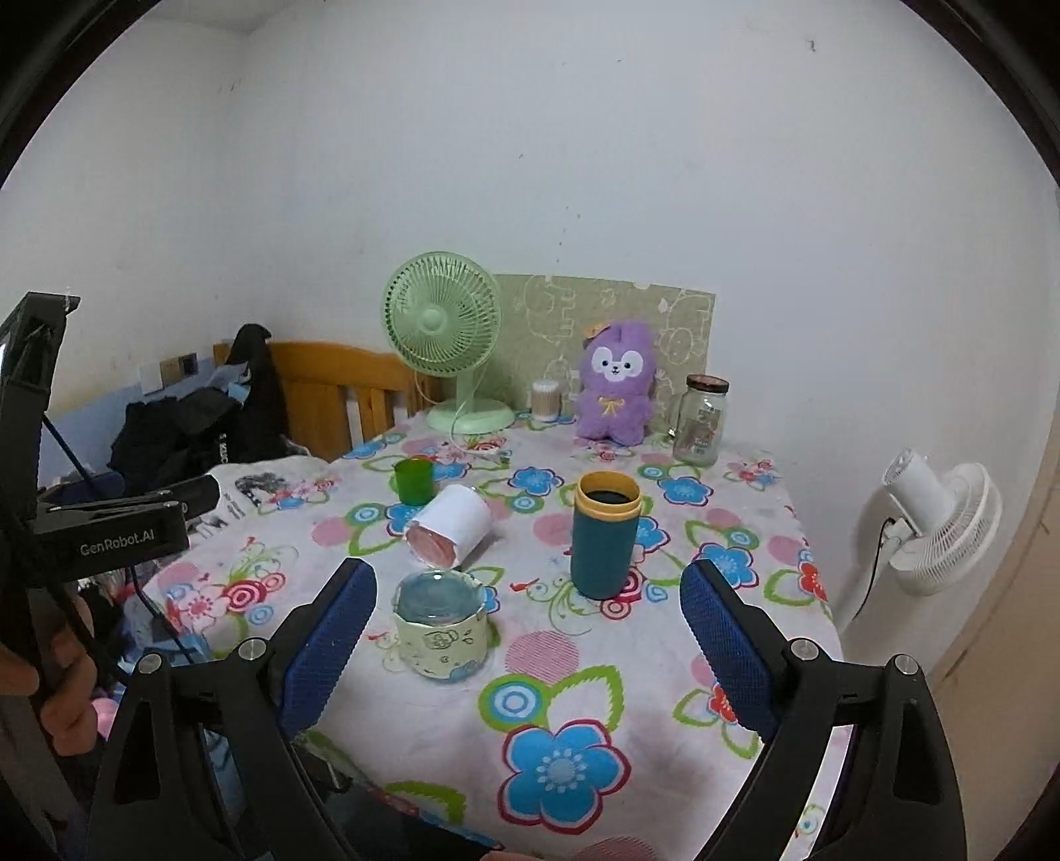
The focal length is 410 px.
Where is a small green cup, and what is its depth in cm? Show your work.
Pixel: (413, 482)
Opposite edges: (393, 483), (435, 479)
Size in the image = √((435 - 393)² + (483 - 479)²) = 42 px
Actual size ≈ 5.4 cm
Depth = focal length × actual size / size in the image = 410 × 5.4 / 42 = 52.7 cm
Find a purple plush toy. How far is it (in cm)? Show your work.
Pixel: (613, 383)
Opposite edges: (580, 376), (653, 386)
Size in the image = √((653 - 580)² + (386 - 376)²) = 74 px
Actual size ≈ 13.2 cm
Depth = focal length × actual size / size in the image = 410 × 13.2 / 74 = 73.1 cm
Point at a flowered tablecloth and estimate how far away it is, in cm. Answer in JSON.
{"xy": [596, 669], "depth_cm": 28.8}
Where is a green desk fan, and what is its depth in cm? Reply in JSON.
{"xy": [443, 332], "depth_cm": 62.8}
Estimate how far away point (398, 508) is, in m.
0.50
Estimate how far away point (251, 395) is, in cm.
90.8
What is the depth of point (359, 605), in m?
0.10
